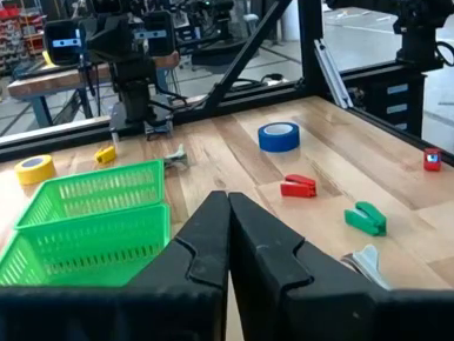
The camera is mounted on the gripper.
From the fingertips, how far forward (along the gripper axis) is the green basket located at x=99, y=218? Use centimetres. -> 23.5 cm.
How far does the green basket located at x=99, y=218 sit to either side of the jaws? Use centimetres. -> Left 10.7 cm.
Need the vertical delta between the gripper's pointing axis and the green basket located at x=99, y=218 in end-effector coordinates. Use centimetres. -> Down 13.7 cm.
